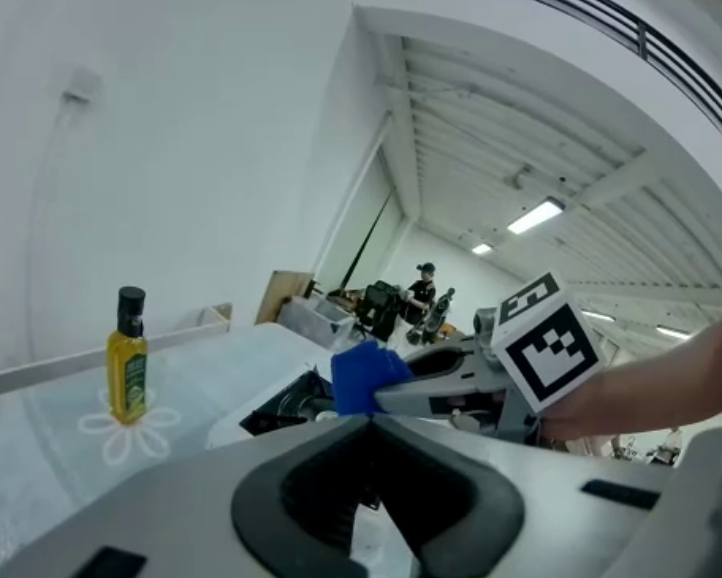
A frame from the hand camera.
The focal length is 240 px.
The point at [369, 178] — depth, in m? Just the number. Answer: 2.813
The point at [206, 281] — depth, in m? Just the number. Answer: 1.121
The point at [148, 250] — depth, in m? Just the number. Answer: 0.757
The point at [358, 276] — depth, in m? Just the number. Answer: 4.310
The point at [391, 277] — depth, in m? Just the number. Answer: 5.078
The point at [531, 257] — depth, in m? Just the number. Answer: 4.023
